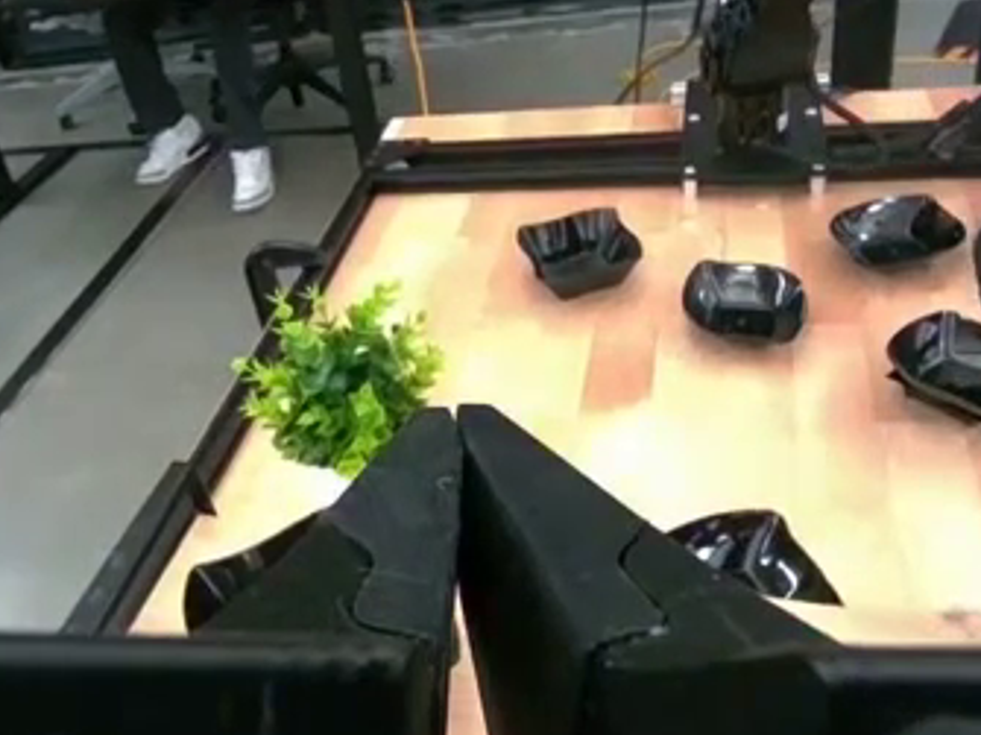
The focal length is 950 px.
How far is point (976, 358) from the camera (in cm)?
56.0
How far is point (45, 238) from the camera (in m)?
2.675
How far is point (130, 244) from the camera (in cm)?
252.1
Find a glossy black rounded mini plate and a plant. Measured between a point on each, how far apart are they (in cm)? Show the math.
Glossy black rounded mini plate: pixel (745, 300), depth ≈ 67.1 cm
Plant: pixel (341, 387), depth ≈ 54.7 cm
Offset across the image ≈ 28.7 cm
Depth offset = 67.1 - 54.7 = 12.4 cm
Distance = √(offset across the image² + depth offset²) = √(28.7² + 12.4²) = 31.3 cm
